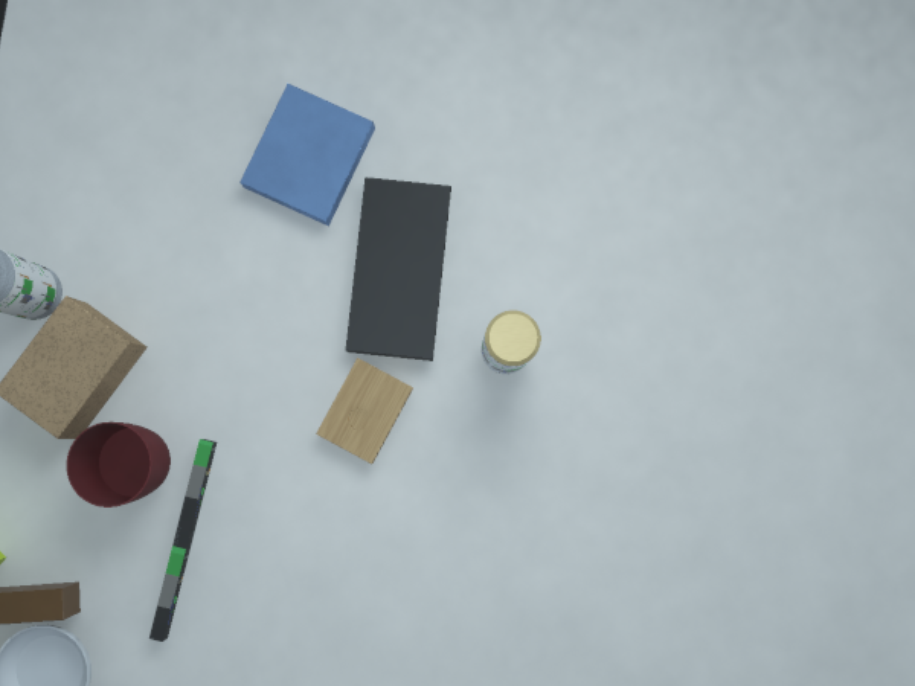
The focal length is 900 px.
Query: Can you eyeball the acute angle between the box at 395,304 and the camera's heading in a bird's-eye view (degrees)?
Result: 6°.
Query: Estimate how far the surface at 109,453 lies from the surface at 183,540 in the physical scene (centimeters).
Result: 12.4 centimetres.
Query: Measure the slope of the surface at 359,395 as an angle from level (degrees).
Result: 0°.
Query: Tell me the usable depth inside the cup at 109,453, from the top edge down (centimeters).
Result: 6.8 centimetres.
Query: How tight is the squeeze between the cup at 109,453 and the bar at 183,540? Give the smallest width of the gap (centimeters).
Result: 2.6 centimetres.
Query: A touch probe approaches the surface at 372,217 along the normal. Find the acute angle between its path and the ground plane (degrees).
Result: 90°.
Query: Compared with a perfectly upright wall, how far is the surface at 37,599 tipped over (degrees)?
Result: 90°.
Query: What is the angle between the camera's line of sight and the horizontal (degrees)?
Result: 85°.
